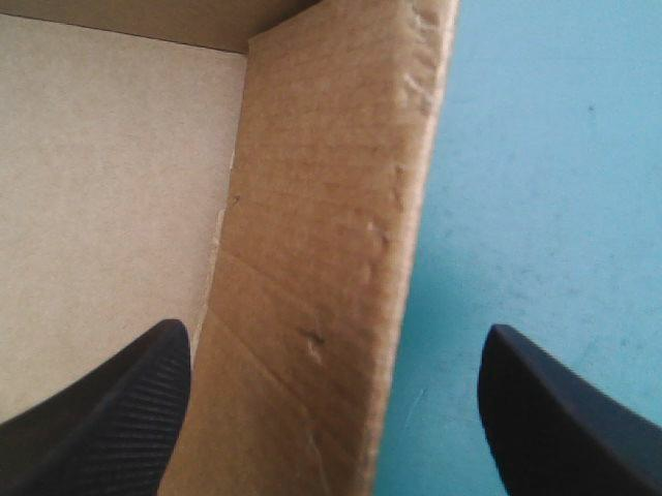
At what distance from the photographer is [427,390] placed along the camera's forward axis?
0.20m

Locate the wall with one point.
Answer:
[320, 207]

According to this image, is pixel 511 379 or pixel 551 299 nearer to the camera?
pixel 511 379

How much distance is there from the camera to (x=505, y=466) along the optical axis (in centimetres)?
10.7

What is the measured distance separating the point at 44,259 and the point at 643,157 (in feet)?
0.77

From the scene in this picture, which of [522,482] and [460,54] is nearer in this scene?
[522,482]

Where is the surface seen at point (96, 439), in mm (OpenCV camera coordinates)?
(-35, 32, 77)

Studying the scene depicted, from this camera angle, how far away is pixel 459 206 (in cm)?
19.5

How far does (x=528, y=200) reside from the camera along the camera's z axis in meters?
0.19

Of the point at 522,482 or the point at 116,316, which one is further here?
the point at 116,316

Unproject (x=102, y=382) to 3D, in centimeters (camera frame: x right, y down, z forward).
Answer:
(-3.9, 2.7, 8.8)

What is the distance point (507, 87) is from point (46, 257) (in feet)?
0.64

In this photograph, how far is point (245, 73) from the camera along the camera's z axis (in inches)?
7.98

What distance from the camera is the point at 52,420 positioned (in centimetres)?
7.7

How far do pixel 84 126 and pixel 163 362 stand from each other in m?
0.14

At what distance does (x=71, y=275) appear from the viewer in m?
0.21

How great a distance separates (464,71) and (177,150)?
116 millimetres

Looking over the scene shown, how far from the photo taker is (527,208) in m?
0.19
